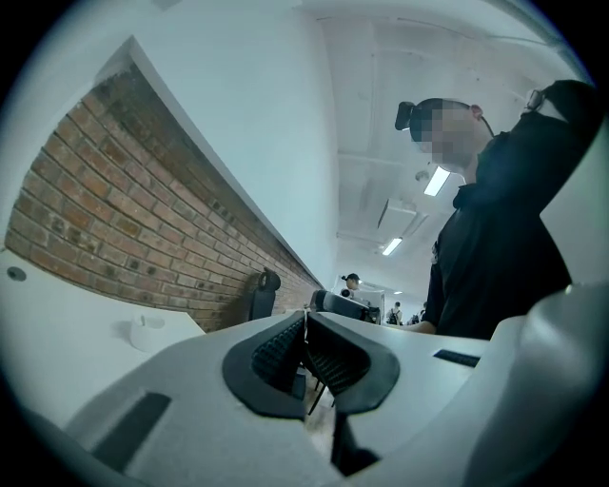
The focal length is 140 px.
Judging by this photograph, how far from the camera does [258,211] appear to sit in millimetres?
837

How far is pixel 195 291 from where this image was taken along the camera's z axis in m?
0.634

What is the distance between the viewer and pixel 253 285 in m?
1.137

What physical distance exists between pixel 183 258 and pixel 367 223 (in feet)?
11.974

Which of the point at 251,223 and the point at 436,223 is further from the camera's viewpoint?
the point at 436,223

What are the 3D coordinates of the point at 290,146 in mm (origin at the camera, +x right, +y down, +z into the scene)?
(-98, -666, 902)

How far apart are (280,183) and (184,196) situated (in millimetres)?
583

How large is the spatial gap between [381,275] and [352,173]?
4055 millimetres

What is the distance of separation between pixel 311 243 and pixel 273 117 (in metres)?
1.484

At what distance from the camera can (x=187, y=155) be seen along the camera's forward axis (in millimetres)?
458

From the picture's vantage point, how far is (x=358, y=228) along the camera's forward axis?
379.4cm

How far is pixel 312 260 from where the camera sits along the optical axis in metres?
2.154

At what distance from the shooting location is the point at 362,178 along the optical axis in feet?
7.774

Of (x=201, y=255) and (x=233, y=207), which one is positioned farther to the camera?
(x=233, y=207)

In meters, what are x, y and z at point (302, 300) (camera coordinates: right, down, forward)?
(-0.051, 1.162, 2.672)

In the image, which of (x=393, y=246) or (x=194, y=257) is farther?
(x=393, y=246)

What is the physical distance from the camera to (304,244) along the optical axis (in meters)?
1.643
